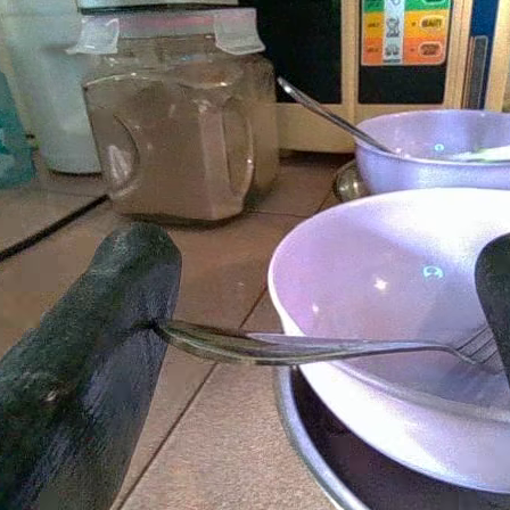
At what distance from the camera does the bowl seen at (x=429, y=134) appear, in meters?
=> 0.365 m
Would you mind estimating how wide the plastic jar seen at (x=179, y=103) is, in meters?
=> 0.133 m
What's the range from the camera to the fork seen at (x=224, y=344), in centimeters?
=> 9.0 cm
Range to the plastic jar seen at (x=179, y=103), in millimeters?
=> 297 mm
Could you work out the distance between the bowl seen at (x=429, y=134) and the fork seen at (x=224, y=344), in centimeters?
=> 31.7 cm
